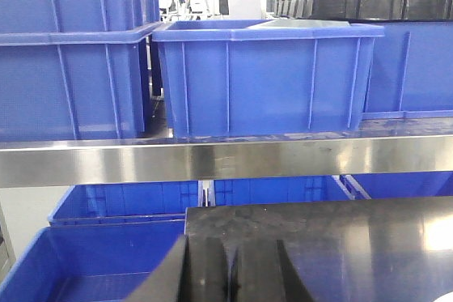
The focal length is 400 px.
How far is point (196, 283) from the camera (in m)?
0.096
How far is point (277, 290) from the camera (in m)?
0.089
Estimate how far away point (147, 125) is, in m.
0.716
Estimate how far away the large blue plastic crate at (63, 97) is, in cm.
60.2
